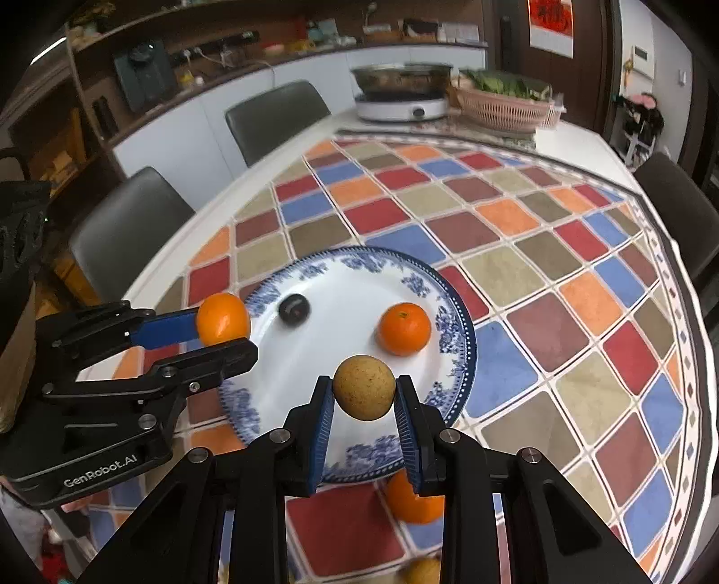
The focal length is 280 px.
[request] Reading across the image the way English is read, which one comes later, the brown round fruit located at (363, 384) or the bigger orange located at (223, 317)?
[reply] the brown round fruit
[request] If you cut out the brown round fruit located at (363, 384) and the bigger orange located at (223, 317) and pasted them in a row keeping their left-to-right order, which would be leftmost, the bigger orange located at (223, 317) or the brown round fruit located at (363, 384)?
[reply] the bigger orange
